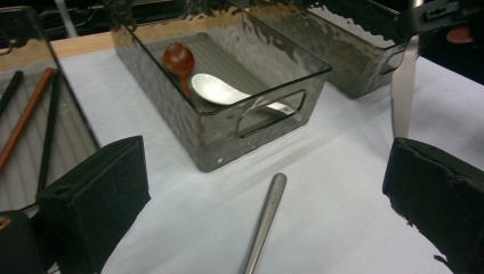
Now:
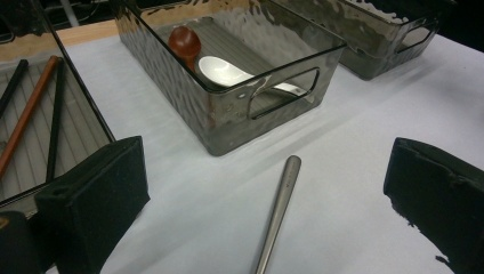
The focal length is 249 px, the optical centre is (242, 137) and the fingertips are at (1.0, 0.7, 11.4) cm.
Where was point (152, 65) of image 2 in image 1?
[146, 81]
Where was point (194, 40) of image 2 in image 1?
[188, 57]
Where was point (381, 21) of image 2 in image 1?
[367, 44]
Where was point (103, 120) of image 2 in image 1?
[95, 134]
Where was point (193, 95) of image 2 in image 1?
[184, 114]
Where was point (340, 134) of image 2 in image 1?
[326, 152]
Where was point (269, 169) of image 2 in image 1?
[257, 185]
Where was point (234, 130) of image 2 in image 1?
[223, 148]
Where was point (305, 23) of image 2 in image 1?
[294, 46]
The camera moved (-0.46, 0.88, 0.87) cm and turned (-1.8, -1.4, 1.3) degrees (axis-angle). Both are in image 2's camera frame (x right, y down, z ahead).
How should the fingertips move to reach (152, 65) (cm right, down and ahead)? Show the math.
Match in image 1: (146, 81)
Lens distortion: small
Corrected for the turn = (146, 81) rotated by (1.8, 1.4, -1.3) degrees = (151, 75)
Parallax in y = 75 − 65 = 10 px
Pixels from centre = 75 − 137 = -62 px
Depth = (focal length × move down − pixels from centre × move ahead) ÷ parallax = (249 × 0.88 − (-62) × 0.87) ÷ 10 = (219.12 − (-53.94)) ÷ 10 = 273.06 ÷ 10 = 27.3 cm
Right of the camera = (x − centre x) × depth ÷ focal length = (152 − 242) × 27.3 ÷ 249 = -9.9 cm
Down from the camera = (y − centre y) × depth ÷ focal length = (65 − 137) × 27.3 ÷ 249 = -7.9 cm
Offset = (right, down, depth) − fingertips = (-9.9, -7.9, 27.3) − (1.0, 0.7, 11.4) = (-10.9, -8.6, 15.9) cm
Between the fingers? no
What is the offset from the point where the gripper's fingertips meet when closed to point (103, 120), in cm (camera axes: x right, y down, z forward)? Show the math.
Match in image 1: (95, 134)
Lens distortion: small, but there's too little parallax to triangulate reliably
Depth ≈ 14.6 cm
Right of the camera = (x − centre x) × depth ÷ focal length = (103 − 242) × 14.6 ÷ 249 = -8.2 cm
Down from the camera = (y − centre y) × depth ÷ focal length = (120 − 137) × 14.6 ÷ 249 = -1.0 cm
Offset = (right, down, depth) − fingertips = (-8.2, -1.0, 14.6) − (1.0, 0.7, 11.4) = (-9.2, -1.7, 3.2) cm
Between the fingers? no
